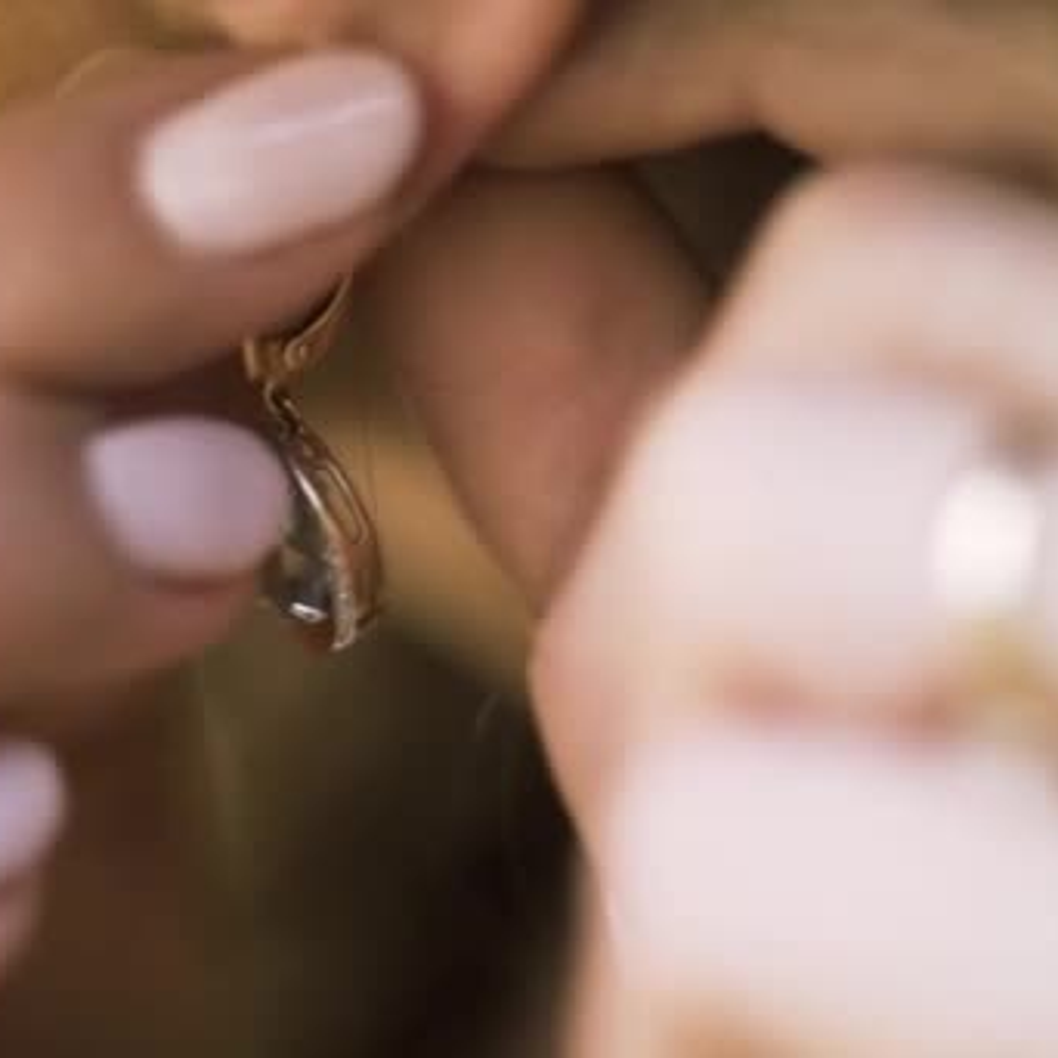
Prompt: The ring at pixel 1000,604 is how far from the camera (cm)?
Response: about 13.0 cm

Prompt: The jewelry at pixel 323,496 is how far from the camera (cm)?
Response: about 16.8 cm

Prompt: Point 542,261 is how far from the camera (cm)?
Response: about 16.7 cm

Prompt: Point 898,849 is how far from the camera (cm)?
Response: about 13.0 cm

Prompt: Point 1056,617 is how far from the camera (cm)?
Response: about 13.0 cm

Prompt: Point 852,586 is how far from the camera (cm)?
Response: about 13.3 cm

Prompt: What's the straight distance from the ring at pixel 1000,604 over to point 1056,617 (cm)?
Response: about 0.3 cm

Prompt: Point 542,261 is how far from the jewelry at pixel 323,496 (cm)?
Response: about 2.0 cm

